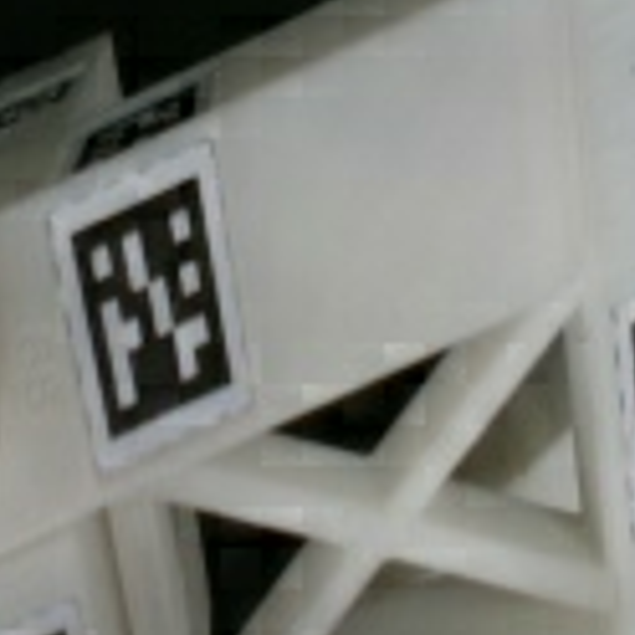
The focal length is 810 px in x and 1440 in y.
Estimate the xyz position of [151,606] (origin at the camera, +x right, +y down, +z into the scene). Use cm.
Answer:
(-2.8, 2.8, 13.8)

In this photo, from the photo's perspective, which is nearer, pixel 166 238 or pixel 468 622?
pixel 166 238

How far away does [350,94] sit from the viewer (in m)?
0.12

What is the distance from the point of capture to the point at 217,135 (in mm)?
118

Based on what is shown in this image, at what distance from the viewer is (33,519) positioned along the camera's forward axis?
0.409ft

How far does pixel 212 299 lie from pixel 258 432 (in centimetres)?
1.4

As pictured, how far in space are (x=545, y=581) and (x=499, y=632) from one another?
0.41 inches

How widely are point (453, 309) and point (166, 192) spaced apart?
0.147ft

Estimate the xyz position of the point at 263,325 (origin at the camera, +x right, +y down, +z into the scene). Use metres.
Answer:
(-0.008, 0.001, 0.123)

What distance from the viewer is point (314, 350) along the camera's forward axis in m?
0.12

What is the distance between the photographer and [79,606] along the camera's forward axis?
0.13m

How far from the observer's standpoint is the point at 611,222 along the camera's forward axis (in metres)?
0.14

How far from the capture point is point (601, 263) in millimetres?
136

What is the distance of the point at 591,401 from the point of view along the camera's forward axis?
142 mm

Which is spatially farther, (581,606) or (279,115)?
(581,606)

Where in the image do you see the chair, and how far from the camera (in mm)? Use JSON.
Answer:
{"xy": [355, 253], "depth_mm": 123}

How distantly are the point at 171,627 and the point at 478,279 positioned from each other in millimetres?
61

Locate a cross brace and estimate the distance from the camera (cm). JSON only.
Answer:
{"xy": [407, 509], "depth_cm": 13.7}
